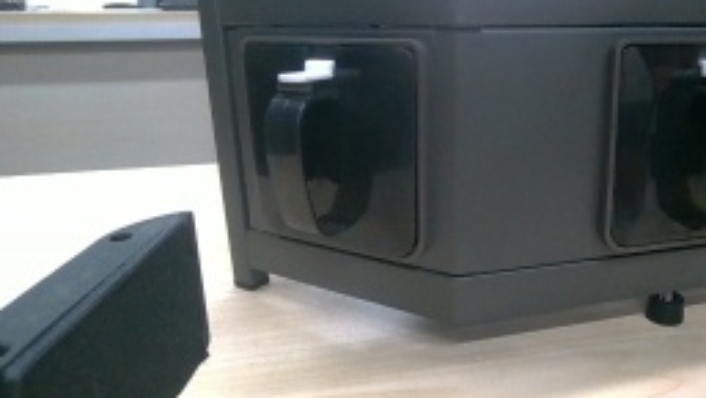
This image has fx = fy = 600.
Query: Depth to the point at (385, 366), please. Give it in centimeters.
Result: about 19.5 cm
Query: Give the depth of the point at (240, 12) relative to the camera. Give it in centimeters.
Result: about 20.8 cm
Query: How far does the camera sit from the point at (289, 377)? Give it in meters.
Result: about 0.192 m
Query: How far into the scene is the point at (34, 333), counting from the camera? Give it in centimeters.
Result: about 6.5 cm
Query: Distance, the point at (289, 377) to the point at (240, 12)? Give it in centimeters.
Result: about 12.2 cm
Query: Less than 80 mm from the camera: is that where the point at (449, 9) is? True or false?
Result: false
